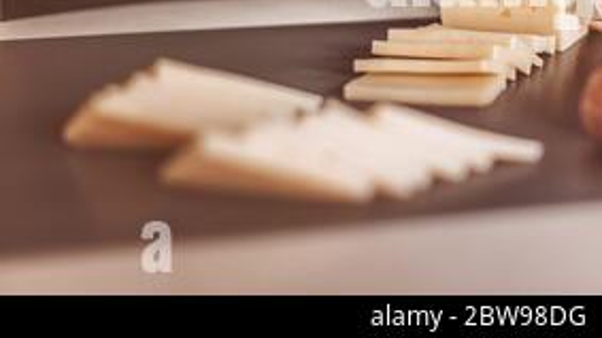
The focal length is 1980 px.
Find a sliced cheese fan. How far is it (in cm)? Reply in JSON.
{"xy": [345, 154], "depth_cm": 80.7}
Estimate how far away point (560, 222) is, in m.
0.794
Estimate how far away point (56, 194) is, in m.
0.798
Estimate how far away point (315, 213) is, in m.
0.785
